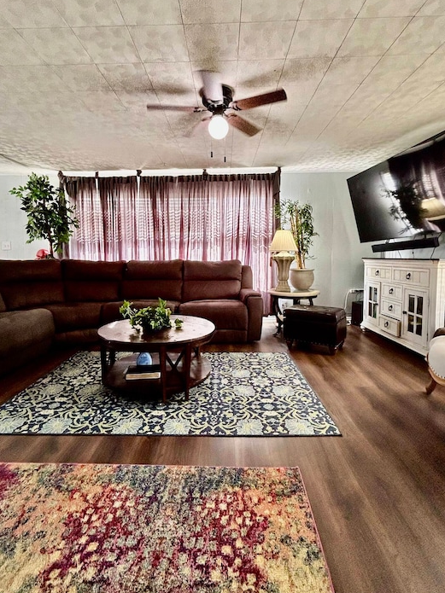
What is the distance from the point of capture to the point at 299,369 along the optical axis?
2.90 m

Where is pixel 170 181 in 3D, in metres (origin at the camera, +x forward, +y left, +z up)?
(4.85, 0.87, 1.94)

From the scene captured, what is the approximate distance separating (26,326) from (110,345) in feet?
4.33

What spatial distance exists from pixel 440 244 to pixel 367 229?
0.97m

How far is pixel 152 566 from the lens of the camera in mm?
1107

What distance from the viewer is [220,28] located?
1.65 metres

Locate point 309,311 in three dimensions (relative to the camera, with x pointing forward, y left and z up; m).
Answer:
(3.40, -0.97, -0.14)

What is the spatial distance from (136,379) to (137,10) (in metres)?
2.32

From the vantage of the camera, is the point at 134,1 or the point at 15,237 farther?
the point at 15,237

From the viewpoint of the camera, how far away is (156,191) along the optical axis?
487 centimetres

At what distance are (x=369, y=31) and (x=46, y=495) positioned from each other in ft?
9.82

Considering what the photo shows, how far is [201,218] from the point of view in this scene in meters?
4.95

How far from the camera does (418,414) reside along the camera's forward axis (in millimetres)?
2125

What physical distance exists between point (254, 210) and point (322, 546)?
440cm

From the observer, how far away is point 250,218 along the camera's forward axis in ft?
16.1

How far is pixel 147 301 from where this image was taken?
3.86 metres

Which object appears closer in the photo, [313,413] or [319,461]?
[319,461]

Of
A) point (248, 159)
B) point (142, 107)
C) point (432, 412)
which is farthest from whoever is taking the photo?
point (248, 159)

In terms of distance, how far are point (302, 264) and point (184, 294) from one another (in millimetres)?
1846

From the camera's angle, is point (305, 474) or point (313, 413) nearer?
point (305, 474)

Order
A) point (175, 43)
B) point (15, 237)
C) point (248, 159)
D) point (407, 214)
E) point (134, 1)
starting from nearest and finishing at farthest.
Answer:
point (134, 1), point (175, 43), point (407, 214), point (248, 159), point (15, 237)

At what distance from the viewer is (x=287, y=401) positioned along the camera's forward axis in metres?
2.26

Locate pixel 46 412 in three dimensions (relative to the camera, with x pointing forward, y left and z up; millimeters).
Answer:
(2105, 1202, -778)
